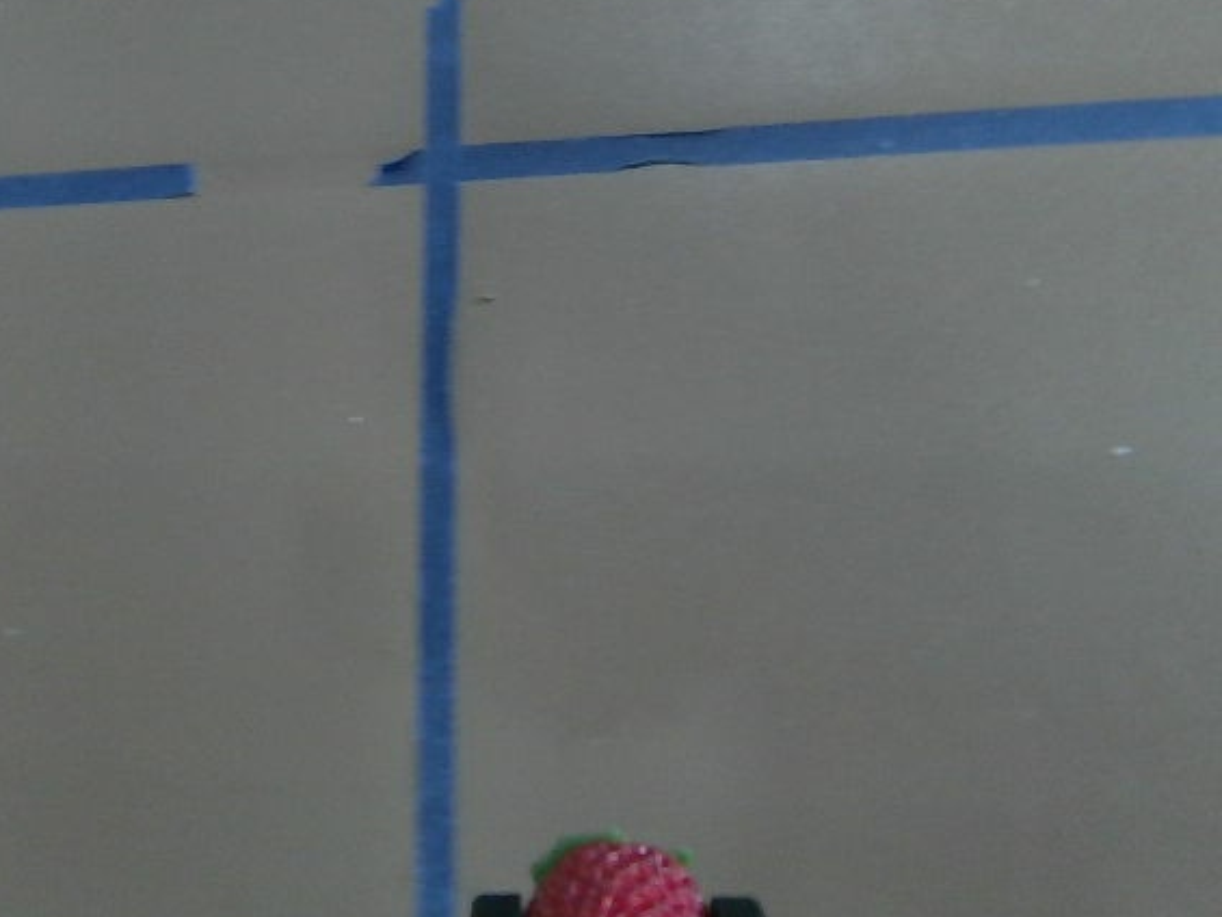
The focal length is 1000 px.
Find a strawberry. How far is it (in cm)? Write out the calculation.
Pixel: (600, 883)
Opposite edges: (537, 884), (697, 884)
Size in the image = 697 − 537 = 160 px
Actual size ≈ 2.3 cm
Distance from the camera = focal length × actual size / size in the image = 1000 × 2.3 / 160 = 14.4 cm
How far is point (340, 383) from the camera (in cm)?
29.5
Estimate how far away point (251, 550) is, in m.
0.30
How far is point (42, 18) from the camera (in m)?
0.33
